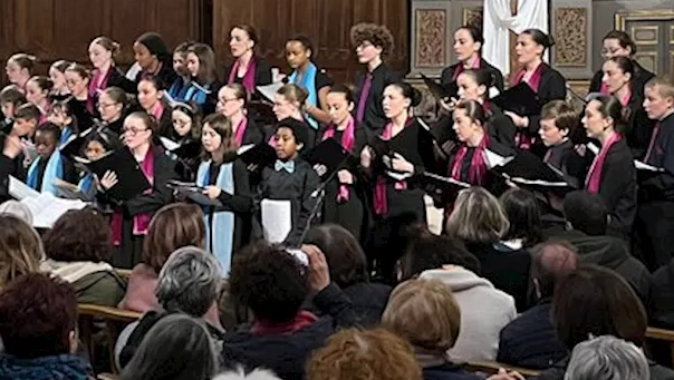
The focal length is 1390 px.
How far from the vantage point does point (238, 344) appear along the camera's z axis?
4.05 meters

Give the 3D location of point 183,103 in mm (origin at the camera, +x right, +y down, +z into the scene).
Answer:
(-1077, -613, 9805)

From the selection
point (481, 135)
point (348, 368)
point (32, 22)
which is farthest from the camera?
point (32, 22)

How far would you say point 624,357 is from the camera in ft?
9.76

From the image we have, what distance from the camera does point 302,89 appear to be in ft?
29.2

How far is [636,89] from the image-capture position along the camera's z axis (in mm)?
9145

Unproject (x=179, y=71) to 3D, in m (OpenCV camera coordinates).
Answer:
(-1.20, -0.90, 10.59)

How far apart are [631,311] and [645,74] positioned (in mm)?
5706

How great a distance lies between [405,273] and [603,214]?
1189mm

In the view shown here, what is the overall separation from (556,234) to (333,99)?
2848mm

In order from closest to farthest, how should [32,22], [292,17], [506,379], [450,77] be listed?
[506,379], [450,77], [32,22], [292,17]

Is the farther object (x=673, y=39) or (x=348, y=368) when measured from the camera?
(x=673, y=39)

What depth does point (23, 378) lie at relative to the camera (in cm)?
353

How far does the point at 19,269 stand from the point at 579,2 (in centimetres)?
1448

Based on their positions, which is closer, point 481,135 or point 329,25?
point 481,135

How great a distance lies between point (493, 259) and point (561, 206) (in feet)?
6.32

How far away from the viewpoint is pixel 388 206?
8873mm

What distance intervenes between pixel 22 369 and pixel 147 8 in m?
12.4

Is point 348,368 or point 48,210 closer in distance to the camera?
point 348,368

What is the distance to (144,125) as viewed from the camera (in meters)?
8.41

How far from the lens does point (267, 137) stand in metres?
9.02

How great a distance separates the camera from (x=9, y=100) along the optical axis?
9.71 m

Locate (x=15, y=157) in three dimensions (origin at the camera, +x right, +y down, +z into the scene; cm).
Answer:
(-216, -22, 945)
